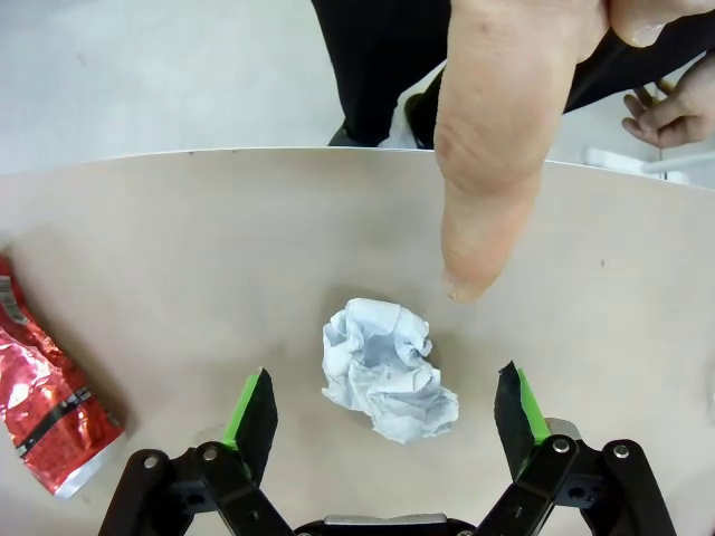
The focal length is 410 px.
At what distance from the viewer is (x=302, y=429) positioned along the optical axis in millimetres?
172

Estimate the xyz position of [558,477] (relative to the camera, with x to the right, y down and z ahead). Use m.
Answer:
(0.047, 0.048, 0.080)

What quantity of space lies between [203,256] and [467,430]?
142mm

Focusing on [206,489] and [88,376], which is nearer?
[206,489]

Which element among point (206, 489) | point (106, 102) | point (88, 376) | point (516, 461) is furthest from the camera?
point (106, 102)

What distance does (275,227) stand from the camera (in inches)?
6.44

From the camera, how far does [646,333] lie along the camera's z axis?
0.587 feet

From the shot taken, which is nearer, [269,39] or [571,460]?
[571,460]

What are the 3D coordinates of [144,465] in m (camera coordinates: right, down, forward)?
(-0.056, 0.049, 0.086)

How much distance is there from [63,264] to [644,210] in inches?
11.50

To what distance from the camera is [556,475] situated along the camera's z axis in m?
0.08

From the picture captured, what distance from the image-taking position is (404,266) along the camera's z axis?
168 millimetres

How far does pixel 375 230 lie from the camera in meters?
0.17

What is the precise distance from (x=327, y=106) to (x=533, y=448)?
1039 mm

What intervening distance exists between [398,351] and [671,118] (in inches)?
12.76

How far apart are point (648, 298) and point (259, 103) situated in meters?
1.03

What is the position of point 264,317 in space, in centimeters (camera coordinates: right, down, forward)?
(-4.1, 1.8, 16.6)

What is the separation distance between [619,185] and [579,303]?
6.3 centimetres

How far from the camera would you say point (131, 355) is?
0.16 meters

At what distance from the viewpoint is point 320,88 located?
39.02 inches

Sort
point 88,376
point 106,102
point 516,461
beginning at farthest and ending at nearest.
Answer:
1. point 106,102
2. point 88,376
3. point 516,461

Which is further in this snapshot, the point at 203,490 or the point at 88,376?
the point at 88,376

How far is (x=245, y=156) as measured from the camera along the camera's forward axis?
0.526ft
